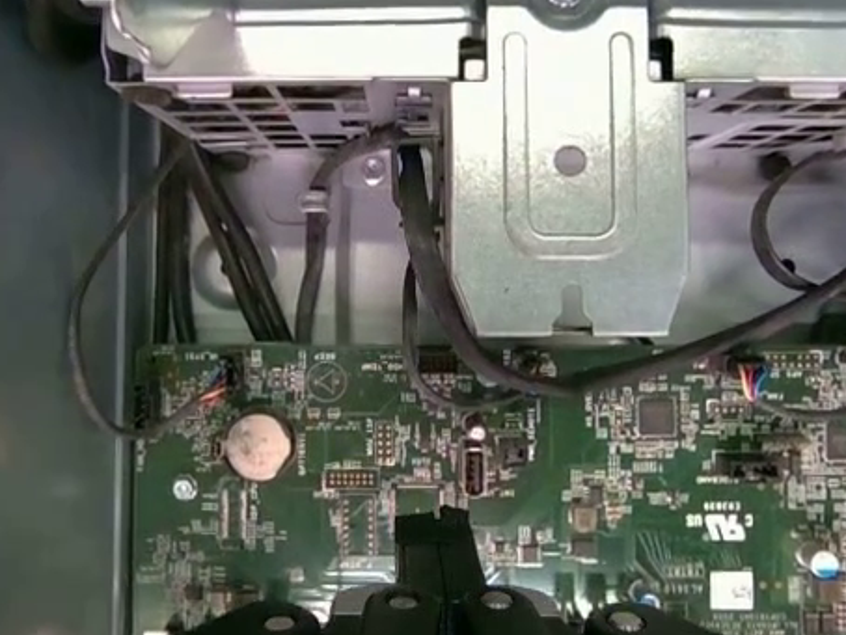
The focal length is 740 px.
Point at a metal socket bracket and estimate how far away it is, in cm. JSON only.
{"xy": [567, 146], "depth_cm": 15.1}
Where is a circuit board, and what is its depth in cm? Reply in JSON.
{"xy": [658, 492], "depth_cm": 22.7}
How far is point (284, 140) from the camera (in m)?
0.225
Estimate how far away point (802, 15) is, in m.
0.152
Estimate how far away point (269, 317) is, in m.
0.242
